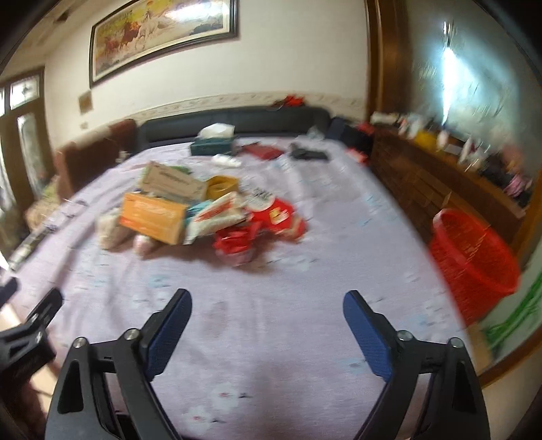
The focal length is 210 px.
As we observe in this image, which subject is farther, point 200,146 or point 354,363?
point 200,146

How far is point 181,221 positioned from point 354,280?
0.720 feet

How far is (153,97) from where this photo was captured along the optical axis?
1.546 meters

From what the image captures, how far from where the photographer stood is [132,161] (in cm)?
66.7

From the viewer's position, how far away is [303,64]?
52.41 inches

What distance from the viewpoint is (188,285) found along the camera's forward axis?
22.2cm

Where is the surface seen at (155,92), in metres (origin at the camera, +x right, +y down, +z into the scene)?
(-1.133, -1.432, 1.507)

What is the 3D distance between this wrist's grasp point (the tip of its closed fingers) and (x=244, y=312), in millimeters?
83

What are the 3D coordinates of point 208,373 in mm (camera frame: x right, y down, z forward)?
(-50, 118, 141)

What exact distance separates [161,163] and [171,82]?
1622 millimetres

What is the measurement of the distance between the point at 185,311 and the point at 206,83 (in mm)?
2060

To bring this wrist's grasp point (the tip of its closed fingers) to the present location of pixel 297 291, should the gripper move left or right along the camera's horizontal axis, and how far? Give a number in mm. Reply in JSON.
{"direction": "right", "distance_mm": 32}

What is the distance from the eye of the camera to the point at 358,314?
8.5 centimetres

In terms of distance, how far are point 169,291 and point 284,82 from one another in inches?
74.03

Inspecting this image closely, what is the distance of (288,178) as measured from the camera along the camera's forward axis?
1.475ft

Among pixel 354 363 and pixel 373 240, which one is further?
pixel 373 240

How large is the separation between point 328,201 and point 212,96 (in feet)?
5.946

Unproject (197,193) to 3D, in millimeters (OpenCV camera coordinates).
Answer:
(-120, -69, 341)

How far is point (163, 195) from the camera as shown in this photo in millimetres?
301

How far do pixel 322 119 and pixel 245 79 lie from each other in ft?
2.576

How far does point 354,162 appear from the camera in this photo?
0.561m

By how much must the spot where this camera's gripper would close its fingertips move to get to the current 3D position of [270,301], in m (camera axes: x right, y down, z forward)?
(0.002, 0.033, 0.077)

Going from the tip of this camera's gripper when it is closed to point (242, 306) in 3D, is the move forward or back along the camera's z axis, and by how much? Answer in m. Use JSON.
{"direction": "forward", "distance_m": 0.073}

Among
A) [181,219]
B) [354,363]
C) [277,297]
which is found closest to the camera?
[354,363]

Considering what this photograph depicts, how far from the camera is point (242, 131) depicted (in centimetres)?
151.5

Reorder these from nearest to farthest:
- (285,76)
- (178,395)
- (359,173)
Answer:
(178,395), (359,173), (285,76)
